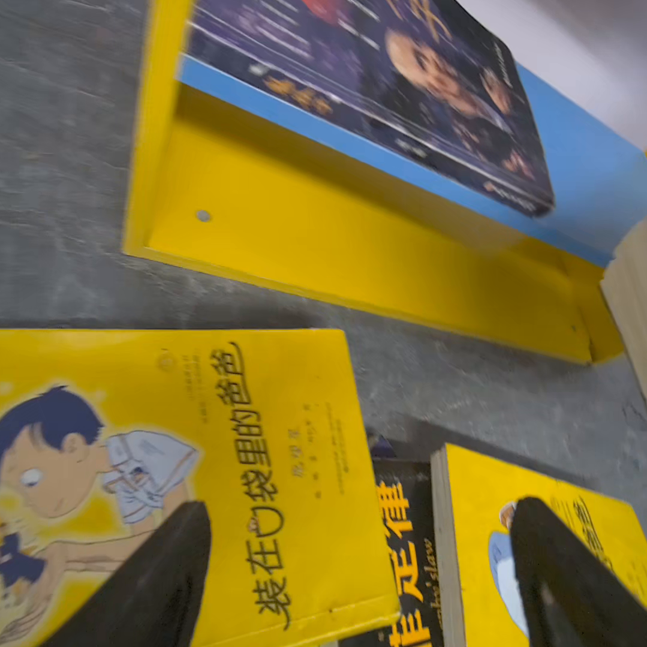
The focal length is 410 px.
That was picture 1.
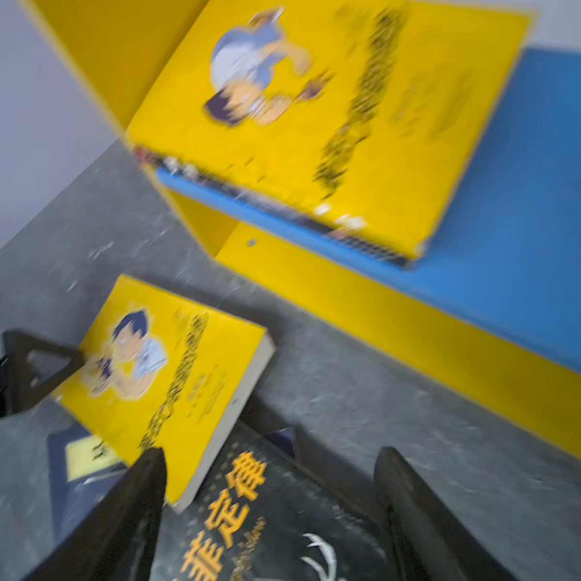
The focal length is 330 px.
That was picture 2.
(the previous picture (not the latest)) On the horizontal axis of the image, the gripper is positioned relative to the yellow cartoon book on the left.
